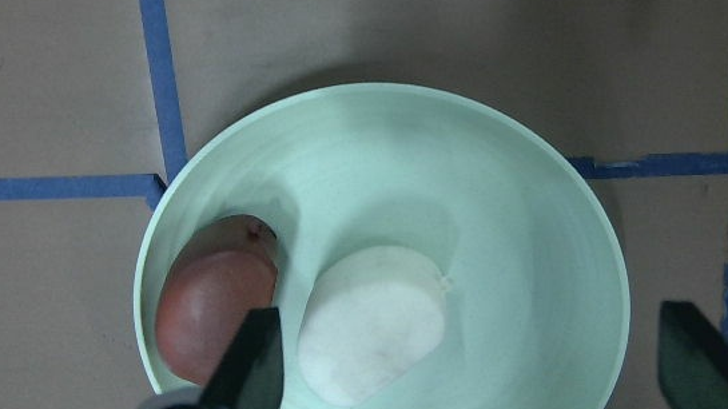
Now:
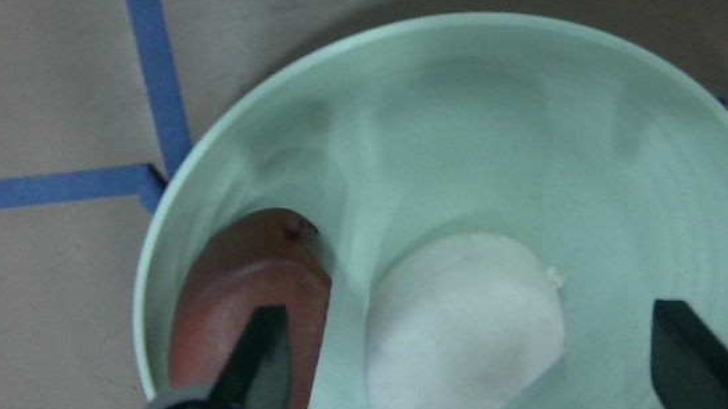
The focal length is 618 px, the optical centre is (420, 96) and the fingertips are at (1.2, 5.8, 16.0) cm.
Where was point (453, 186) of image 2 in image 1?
[380, 213]
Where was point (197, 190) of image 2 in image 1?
[186, 197]
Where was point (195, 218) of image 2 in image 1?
[184, 218]
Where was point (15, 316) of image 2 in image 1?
[47, 282]
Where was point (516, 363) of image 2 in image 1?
[406, 344]
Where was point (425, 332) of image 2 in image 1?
[339, 314]
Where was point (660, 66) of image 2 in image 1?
[537, 140]
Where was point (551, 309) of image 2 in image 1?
[435, 306]
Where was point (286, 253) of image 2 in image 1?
[246, 247]
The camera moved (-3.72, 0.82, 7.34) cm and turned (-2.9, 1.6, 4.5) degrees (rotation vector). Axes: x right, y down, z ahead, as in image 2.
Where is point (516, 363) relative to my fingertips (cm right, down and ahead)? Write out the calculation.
Match in image 1: (406, 344)
Lens distortion: small
With the camera's turn undone = (406, 344) rotated by (2.9, -1.6, -4.5) degrees = (407, 310)
Shift in x = 407 - 516 = -109 px
Pixels from centre = 407 - 420 = -13 px
Depth = (focal length * move right - pixels from centre * move ahead) / shift = (618 * (-3.72) - (-13) * 7.34) / (-109) = (-2298.96 - (-95.42)) / (-109) = -2203.54 / (-109) = 20.2 cm
Right of the camera = (x - centre x) * depth / focal length = (516 - 420) * 20.2 / 618 = 3.1 cm
Down from the camera = (y - centre y) * depth / focal length = (363 - 96) * 20.2 / 618 = 8.7 cm
Offset = (right, down, depth) - fingertips = (3.1, 8.7, 20.2) - (1.2, 5.8, 16.0) = (1.9, 2.9, 4.2) cm
Is that point where the fingertips would close? no
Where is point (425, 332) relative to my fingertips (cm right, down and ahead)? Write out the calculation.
Match in image 1: (339, 314)
Lens distortion: small
With the camera's turn undone = (339, 314) rotated by (2.9, -1.6, -4.5) degrees = (339, 286)
Shift in x = 339 - 425 = -86 px
Pixels from centre = 339 - 420 = -81 px
Depth = (focal length * move right - pixels from centre * move ahead) / shift = (618 * (-3.72) - (-81) * 7.34) / (-86) = (-2298.96 - (-594.54)) / (-86) = -1704.42 / (-86) = 19.8 cm
Right of the camera = (x - centre x) * depth / focal length = (425 - 420) * 19.8 / 618 = 0.2 cm
Down from the camera = (y - centre y) * depth / focal length = (332 - 96) * 19.8 / 618 = 7.6 cm
Offset = (right, down, depth) - fingertips = (0.2, 7.6, 19.8) - (1.2, 5.8, 16.0) = (-1.0, 1.8, 3.8) cm
Is that point where the fingertips would close? no
